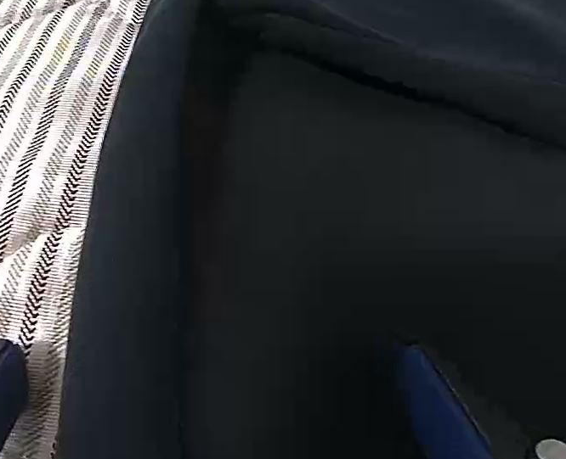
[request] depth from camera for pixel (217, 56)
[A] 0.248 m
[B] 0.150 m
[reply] [B]
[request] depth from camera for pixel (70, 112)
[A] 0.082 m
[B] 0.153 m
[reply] [B]
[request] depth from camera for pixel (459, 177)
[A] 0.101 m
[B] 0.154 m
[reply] [B]
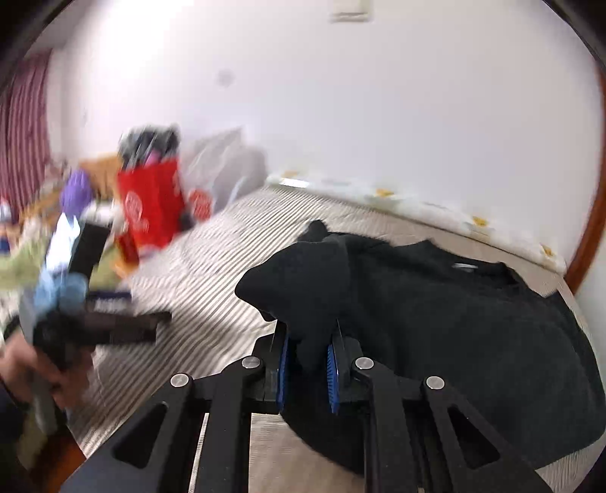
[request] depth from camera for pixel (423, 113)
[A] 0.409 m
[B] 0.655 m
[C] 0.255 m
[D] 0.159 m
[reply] [A]
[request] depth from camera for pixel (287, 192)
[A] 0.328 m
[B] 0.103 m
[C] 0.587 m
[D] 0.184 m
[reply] [C]
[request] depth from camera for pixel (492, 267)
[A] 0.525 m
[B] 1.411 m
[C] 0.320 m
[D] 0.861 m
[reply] [C]
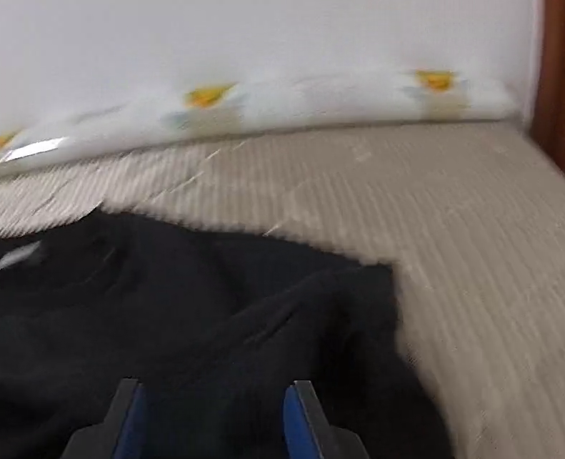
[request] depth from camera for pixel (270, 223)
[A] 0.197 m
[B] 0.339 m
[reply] [B]
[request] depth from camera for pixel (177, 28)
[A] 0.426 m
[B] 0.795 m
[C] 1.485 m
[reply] [A]
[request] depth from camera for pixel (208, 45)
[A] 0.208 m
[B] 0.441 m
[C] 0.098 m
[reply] [B]
